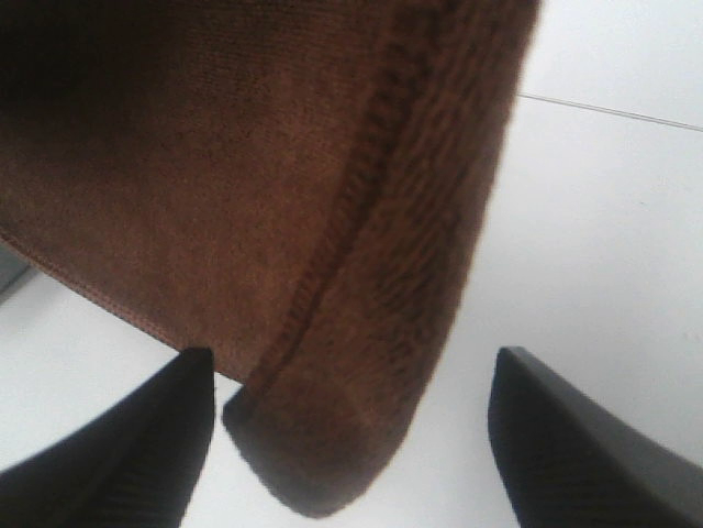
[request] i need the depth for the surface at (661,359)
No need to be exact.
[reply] Depth: 28cm.
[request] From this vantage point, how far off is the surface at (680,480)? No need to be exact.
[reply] 7cm, roughly.
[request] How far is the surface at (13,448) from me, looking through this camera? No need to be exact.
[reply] Looks like 30cm.
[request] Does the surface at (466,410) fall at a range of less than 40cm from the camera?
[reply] yes
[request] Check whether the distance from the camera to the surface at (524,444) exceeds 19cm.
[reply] no
